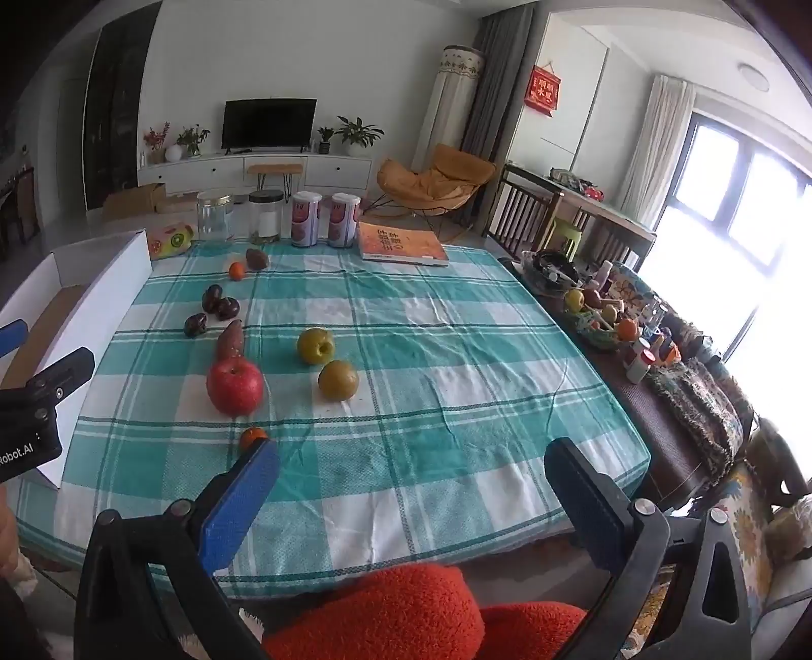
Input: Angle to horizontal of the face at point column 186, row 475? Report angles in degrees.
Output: 0
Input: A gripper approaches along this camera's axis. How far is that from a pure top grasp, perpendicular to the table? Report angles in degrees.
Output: 54
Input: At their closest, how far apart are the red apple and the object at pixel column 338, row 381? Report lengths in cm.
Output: 6
